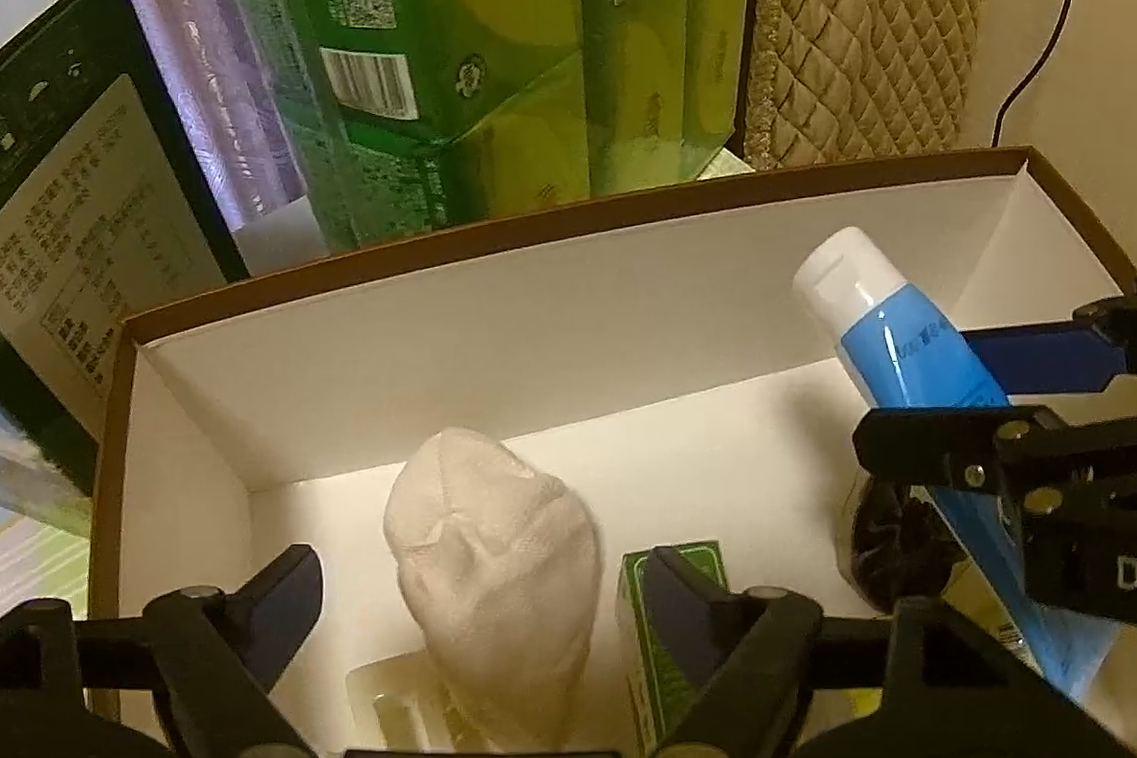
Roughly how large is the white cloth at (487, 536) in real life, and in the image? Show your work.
True size ≈ 10.5 cm
Opposite edges: (439, 433), (570, 714)
Apparent size = √((570 - 439)² + (714 - 433)²) = 310 px
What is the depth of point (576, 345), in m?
0.251
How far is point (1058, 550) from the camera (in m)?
0.085
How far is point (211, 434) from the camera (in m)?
0.250
